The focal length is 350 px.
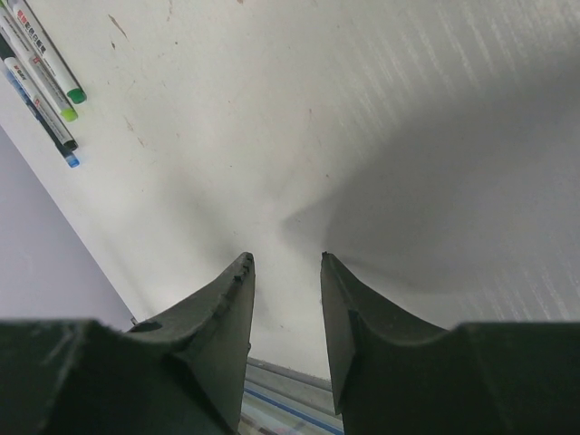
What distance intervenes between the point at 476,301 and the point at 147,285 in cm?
42.8

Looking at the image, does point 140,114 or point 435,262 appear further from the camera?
point 140,114

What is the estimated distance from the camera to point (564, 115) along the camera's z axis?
0.239 ft

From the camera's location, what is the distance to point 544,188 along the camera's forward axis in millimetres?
82

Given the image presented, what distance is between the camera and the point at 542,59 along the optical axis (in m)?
0.071

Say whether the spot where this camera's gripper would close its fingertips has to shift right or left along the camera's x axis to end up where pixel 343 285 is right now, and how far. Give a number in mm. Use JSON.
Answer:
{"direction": "right", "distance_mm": 17}

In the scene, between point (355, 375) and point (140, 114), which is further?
point (140, 114)

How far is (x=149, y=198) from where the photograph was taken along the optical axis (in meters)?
0.276

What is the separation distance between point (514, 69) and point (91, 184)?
1.362 ft

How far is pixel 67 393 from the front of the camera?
0.101ft

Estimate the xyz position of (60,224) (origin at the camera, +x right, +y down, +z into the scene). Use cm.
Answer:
(-48.4, 0.9, 73.2)

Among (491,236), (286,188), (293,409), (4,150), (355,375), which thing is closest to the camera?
(355,375)

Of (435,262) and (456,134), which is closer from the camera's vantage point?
(456,134)

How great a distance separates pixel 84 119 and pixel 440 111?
0.295 metres

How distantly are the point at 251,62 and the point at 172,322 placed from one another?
0.094 metres

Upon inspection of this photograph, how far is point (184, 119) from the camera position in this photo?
0.179 m

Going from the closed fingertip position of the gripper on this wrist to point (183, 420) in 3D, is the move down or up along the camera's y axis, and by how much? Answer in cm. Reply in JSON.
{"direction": "down", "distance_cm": 1.8}

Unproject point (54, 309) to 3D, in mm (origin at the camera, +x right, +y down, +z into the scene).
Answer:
(-476, 180, 703)

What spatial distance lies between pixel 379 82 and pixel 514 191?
0.045 metres

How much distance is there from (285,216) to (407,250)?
0.059 meters

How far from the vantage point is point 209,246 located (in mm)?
242

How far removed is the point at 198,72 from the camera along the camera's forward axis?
0.497ft

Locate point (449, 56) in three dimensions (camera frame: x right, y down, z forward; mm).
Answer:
(37, -38, 82)

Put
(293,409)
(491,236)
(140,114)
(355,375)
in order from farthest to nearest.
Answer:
(293,409) → (140,114) → (491,236) → (355,375)

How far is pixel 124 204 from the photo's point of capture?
336 mm

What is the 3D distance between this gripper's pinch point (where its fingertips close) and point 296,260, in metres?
0.025

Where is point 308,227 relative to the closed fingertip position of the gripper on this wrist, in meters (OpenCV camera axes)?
(0.009, -0.015, 0.004)
